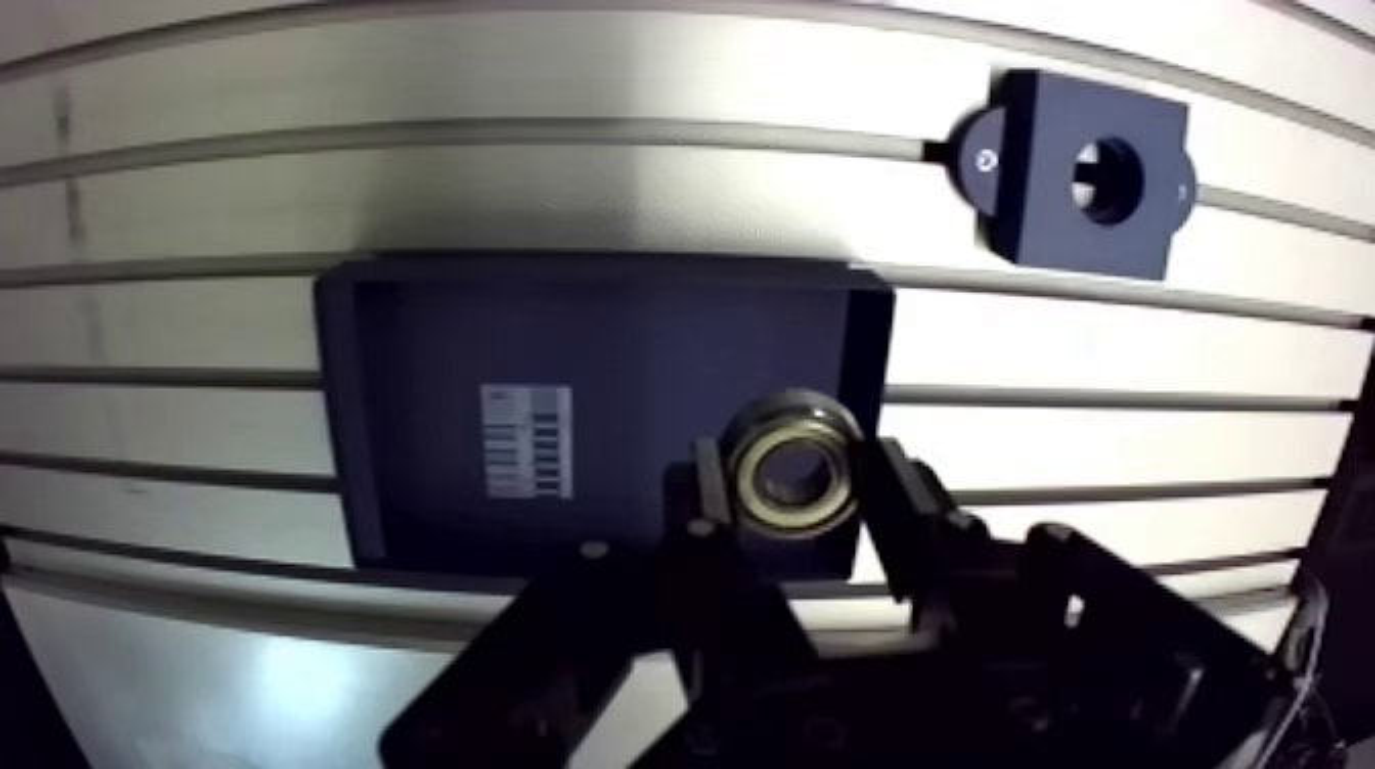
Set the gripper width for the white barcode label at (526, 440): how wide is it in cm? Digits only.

3.6

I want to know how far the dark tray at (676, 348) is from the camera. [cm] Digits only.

30.0

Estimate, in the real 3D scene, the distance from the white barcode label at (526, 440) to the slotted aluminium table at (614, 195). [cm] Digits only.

10.4

